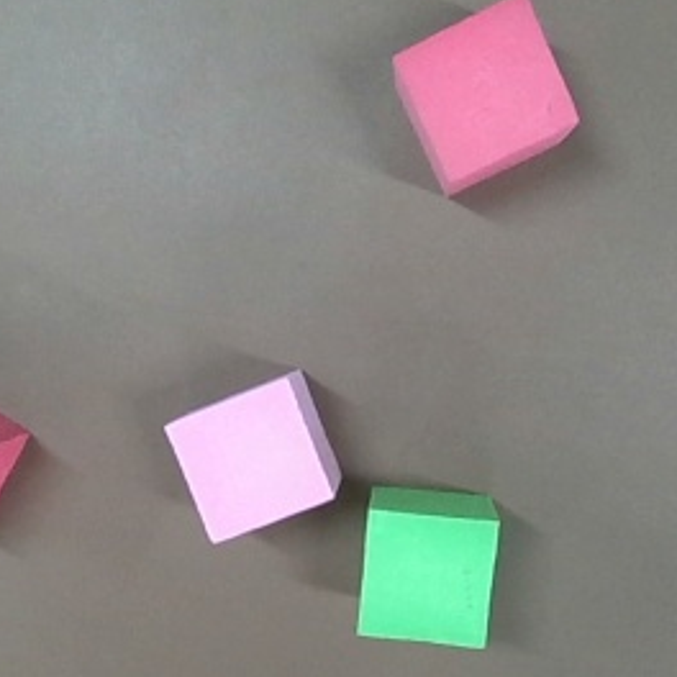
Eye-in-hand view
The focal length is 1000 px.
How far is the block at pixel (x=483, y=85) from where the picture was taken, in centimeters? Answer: 41.8 centimeters
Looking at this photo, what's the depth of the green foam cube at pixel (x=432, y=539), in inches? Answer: 17.9 inches
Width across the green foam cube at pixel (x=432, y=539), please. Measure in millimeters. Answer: 59 millimeters
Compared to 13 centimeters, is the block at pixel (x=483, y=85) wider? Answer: No
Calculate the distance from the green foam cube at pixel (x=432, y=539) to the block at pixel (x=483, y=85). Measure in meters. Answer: 0.198 meters
